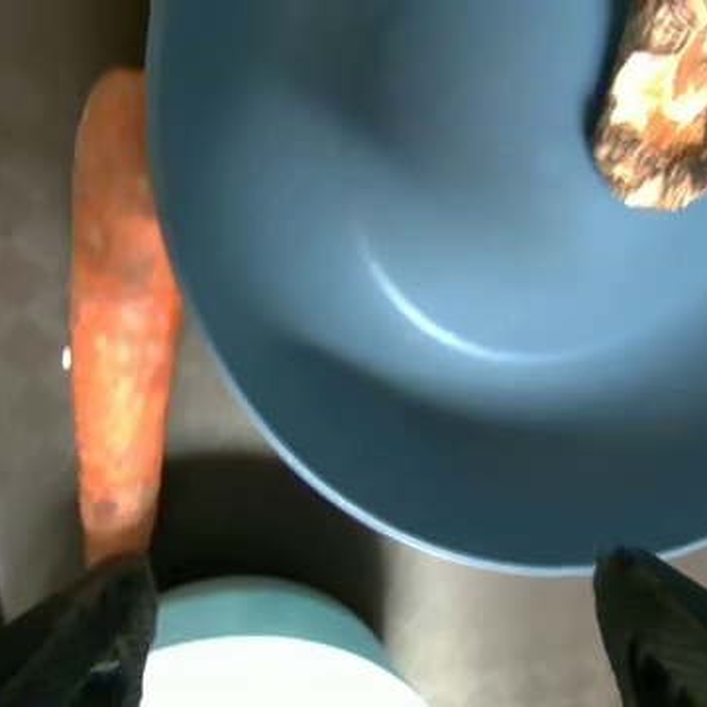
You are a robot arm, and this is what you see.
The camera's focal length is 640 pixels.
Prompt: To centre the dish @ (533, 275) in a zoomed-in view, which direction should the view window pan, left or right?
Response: right

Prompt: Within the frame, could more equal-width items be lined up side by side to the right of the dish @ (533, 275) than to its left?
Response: no

